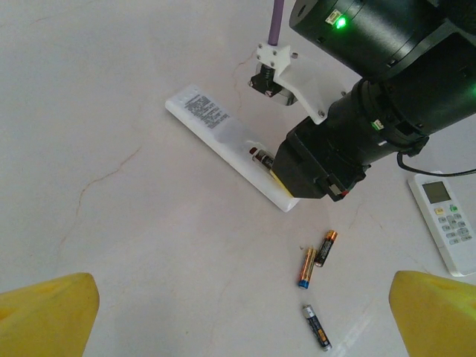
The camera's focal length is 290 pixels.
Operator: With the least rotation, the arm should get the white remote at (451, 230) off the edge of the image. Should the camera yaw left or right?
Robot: left
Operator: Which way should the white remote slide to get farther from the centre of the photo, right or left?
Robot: right
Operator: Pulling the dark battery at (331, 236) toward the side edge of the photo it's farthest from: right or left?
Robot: left
